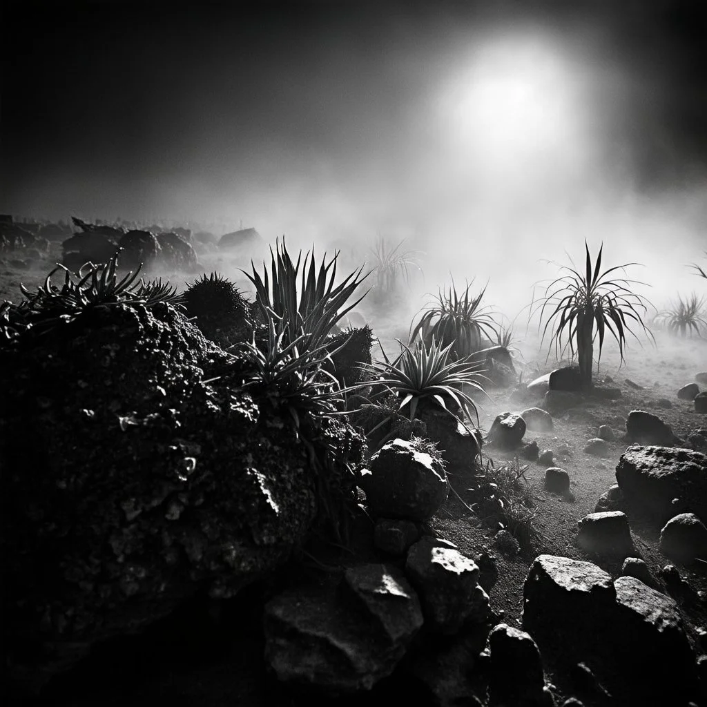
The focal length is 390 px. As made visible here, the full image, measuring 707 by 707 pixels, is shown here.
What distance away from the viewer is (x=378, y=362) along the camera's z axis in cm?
491

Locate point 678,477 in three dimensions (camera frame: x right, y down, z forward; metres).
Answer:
(3.16, 1.21, 3.83)

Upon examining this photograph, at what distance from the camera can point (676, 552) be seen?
340 centimetres

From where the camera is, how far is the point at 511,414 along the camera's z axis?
588cm

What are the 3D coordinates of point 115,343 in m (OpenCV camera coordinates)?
(-1.41, -0.06, 2.32)

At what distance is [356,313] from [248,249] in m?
11.7

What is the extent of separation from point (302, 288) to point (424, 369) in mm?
1834

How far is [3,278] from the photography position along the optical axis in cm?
1059

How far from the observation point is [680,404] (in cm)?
764

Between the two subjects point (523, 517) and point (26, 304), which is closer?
point (26, 304)

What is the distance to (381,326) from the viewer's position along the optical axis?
14.4 metres

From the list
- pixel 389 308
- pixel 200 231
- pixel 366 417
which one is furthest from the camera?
pixel 200 231

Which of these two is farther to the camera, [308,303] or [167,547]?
[308,303]

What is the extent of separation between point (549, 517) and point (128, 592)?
3.74 meters

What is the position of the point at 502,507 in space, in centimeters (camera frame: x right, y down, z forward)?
(142, 146, 373)

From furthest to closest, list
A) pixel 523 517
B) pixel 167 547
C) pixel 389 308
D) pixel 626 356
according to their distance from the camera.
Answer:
pixel 389 308
pixel 626 356
pixel 523 517
pixel 167 547

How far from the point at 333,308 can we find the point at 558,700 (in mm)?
3702

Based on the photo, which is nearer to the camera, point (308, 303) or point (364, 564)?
point (364, 564)

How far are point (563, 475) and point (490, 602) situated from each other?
2336 mm

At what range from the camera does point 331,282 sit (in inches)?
188

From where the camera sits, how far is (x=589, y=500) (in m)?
4.37

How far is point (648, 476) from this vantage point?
3.97 meters

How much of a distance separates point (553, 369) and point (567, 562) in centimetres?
839
